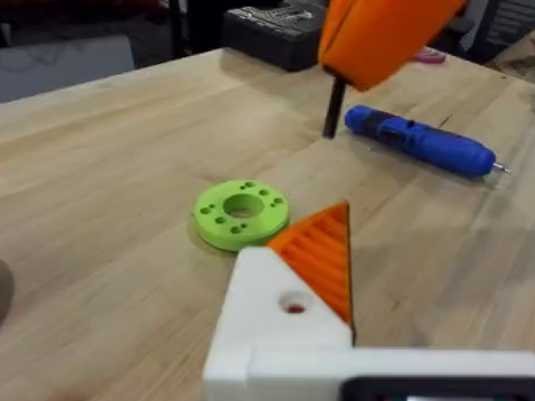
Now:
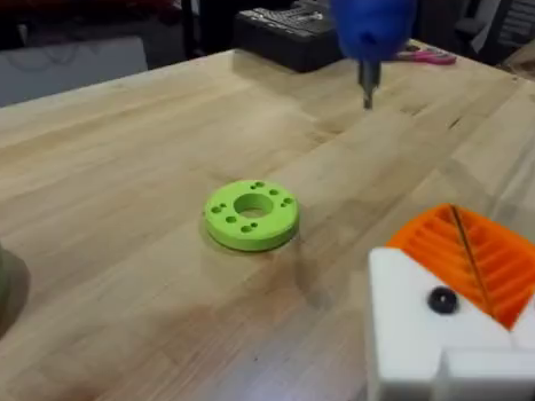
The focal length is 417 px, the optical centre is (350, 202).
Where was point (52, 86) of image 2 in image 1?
[36, 86]
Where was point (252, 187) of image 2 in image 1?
[242, 187]
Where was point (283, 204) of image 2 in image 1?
[273, 204]
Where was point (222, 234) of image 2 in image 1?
[212, 235]
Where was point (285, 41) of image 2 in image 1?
[274, 40]
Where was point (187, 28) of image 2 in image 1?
[175, 26]
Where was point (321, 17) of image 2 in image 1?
[310, 16]
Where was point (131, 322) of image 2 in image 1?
[119, 325]
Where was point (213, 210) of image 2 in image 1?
[202, 211]
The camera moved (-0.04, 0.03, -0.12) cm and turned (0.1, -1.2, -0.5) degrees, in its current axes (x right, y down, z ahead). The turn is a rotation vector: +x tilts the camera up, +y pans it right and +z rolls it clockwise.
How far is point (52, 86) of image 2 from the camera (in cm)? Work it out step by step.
In image 1: (36, 86)
Lens distortion: small
Without the rotation = (36, 86) rotated by (-0.1, 1.2, 0.5) degrees = (51, 86)
Shift in x = 51 - 52 = -1 px, too small to triangulate
Depth by eye ≈ 130.3 cm
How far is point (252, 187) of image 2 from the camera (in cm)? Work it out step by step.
In image 1: (242, 187)
Lens distortion: small
Without the rotation = (242, 187) rotated by (-0.1, 1.2, 0.5) degrees = (251, 187)
Shift in x = 251 - 252 = -1 px, too small to triangulate
Depth by eye ≈ 42.3 cm
